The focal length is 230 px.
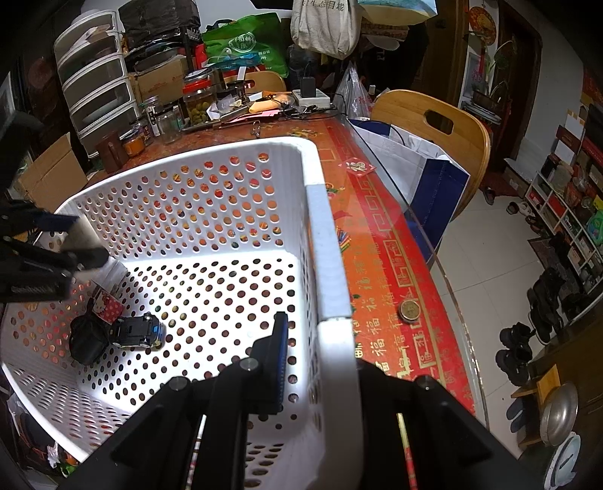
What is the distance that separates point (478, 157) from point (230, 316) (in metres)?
0.528

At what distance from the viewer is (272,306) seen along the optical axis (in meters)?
0.201

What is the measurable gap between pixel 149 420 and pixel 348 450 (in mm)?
62

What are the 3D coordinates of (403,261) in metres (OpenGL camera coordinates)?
(0.113, -0.003, -0.239)

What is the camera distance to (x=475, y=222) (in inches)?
55.22

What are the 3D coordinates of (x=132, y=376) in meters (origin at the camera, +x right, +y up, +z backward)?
(-0.162, -0.113, -0.158)

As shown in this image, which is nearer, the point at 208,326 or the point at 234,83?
the point at 208,326

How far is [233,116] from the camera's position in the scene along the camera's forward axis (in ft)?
1.722

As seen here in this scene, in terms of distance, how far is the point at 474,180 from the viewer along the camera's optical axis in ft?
1.195

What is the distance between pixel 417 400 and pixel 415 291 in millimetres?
172

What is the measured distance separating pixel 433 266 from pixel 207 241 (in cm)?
25.0

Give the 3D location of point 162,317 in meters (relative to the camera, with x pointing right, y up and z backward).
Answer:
(-0.140, -0.060, -0.200)

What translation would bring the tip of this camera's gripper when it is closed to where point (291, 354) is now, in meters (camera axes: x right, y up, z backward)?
(-0.008, -0.040, -0.045)

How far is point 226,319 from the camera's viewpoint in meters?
0.195

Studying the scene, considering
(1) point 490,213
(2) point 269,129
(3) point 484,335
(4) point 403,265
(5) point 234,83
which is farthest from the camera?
(1) point 490,213

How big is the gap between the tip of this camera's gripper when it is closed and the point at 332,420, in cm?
7.4

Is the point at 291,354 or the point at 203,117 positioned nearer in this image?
the point at 291,354

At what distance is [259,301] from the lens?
0.205m

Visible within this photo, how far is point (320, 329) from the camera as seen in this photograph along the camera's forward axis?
0.223ft

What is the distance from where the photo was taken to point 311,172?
119 millimetres

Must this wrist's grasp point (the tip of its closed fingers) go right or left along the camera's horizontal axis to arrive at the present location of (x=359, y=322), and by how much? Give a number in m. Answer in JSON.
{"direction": "right", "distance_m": 0.052}

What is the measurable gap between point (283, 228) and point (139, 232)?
0.540ft

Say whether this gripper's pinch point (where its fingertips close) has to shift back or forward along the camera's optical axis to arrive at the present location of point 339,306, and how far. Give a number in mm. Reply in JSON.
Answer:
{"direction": "back", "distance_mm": 59}

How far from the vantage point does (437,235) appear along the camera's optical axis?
0.514 meters

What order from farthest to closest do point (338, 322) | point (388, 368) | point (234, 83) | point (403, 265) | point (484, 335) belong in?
1. point (484, 335)
2. point (234, 83)
3. point (403, 265)
4. point (388, 368)
5. point (338, 322)

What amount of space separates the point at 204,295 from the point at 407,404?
0.198 meters

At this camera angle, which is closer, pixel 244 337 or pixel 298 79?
pixel 244 337
